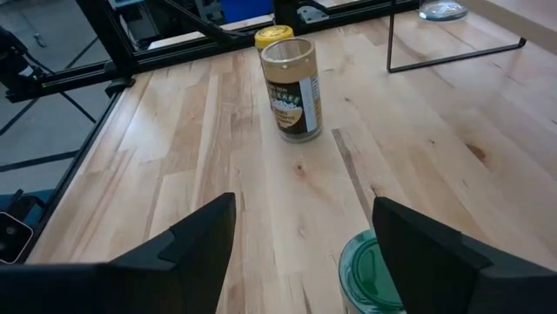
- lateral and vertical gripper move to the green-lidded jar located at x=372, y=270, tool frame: right 3.1 centimetres; down 3.6 centimetres
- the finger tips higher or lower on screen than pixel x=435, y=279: higher
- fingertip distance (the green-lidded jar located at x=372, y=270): 4.8 centimetres
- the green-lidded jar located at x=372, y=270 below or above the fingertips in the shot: below
